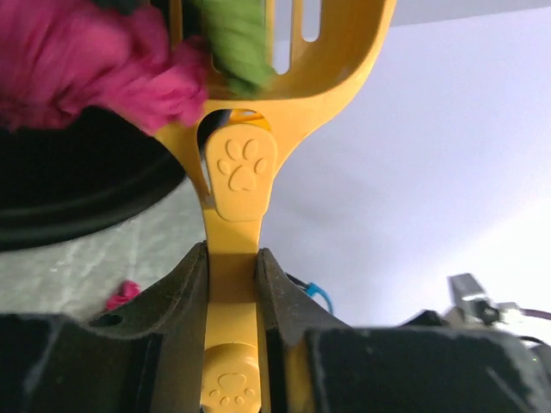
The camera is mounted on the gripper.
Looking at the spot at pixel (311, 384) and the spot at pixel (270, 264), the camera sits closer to the spot at pixel (311, 384).
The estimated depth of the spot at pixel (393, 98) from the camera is 0.77 metres.
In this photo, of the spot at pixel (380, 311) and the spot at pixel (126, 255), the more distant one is the spot at pixel (380, 311).
